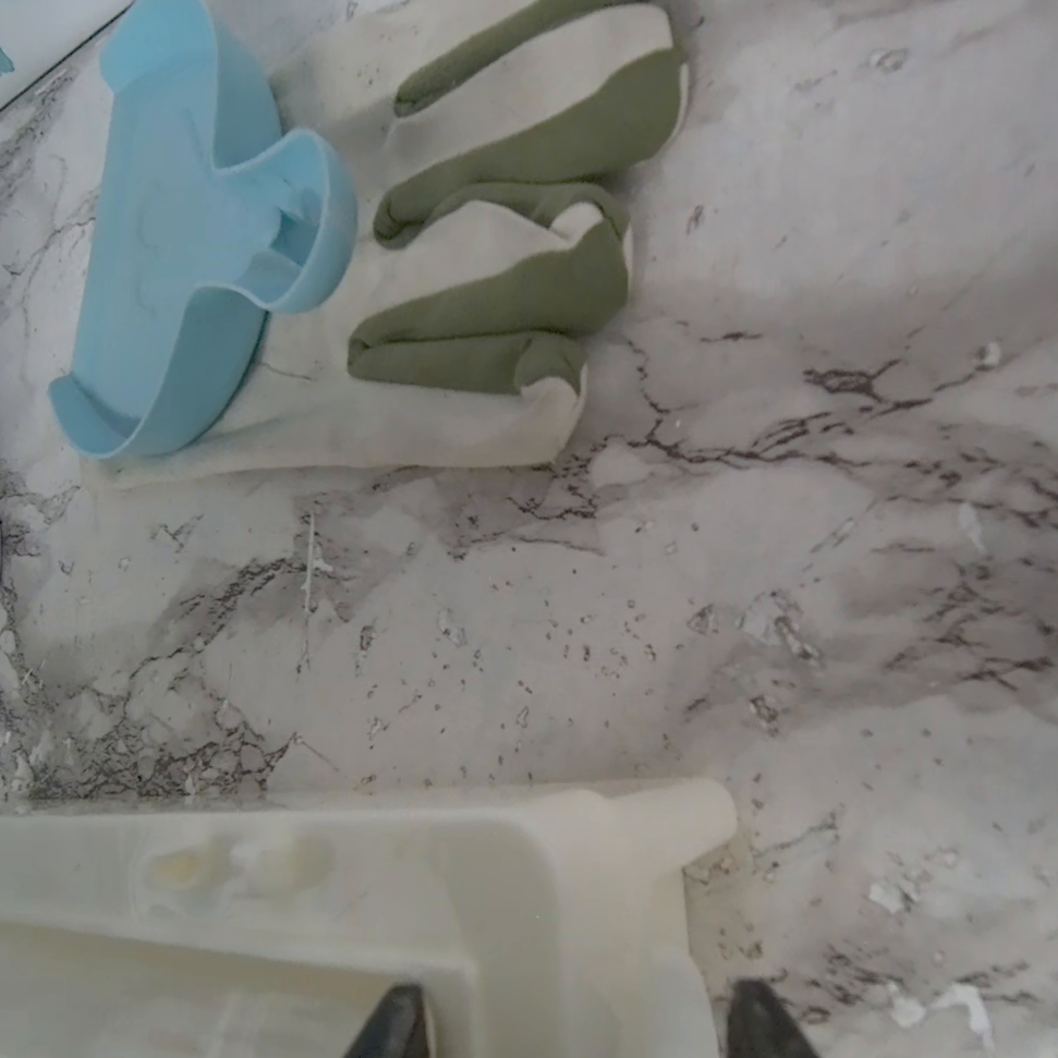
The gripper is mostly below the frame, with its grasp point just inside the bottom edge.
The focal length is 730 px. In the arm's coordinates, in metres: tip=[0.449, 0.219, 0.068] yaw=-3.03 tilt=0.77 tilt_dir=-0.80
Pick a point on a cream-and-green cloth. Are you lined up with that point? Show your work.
Cream-and-green cloth: pixel (493, 94)
Where the gripper would land if it went straight down: (563, 1031)
Error right in the picture ≈ -0.052 m
Error up in the picture ≈ 0.183 m
Picture right, in the arm's axes = (cos(yaw), sin(yaw)) = (cos(-3.03), sin(-3.03)) = (-0.994, -0.111)
Picture up, in the arm's axes = (-sin(yaw), cos(yaw)) = (0.111, -0.994)
Move = error right · picture right + error up · picture up = -0.052 · (-0.994, -0.111) + 0.183 · (0.111, -0.994) = (0.072, -0.176) m
Target = tip + move = (0.449, 0.219) + (0.072, -0.176) = (0.521, 0.043) m
Length of the move = √(0.072² + (-0.176)²) = 0.190 m
Lined up (within 0.02 m)? 0.190 ≥ 0.02, so no
